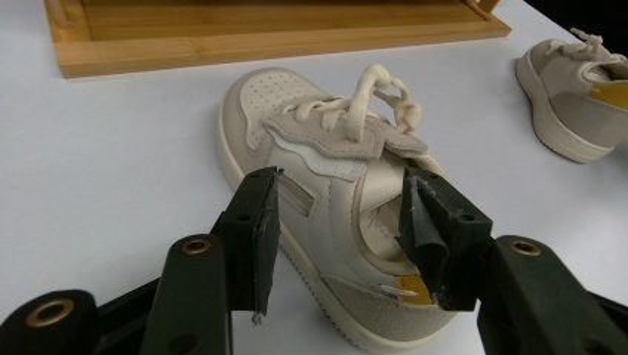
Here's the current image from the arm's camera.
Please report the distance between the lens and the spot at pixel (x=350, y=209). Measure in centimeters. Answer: 11.7 centimeters.
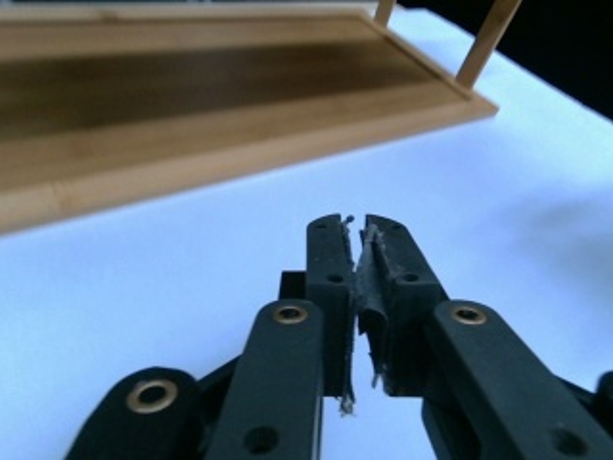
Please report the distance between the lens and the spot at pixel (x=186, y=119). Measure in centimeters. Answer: 28.7 centimeters.
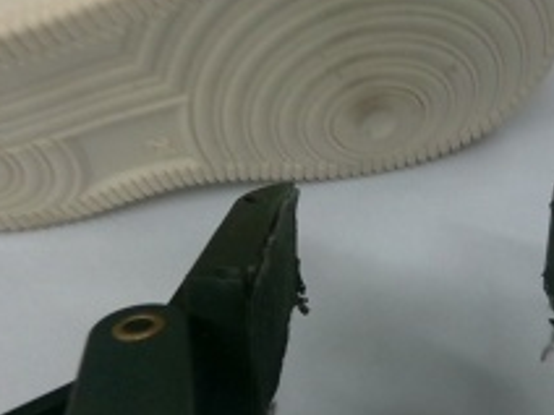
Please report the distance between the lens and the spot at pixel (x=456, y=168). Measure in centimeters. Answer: 14.5 centimeters.
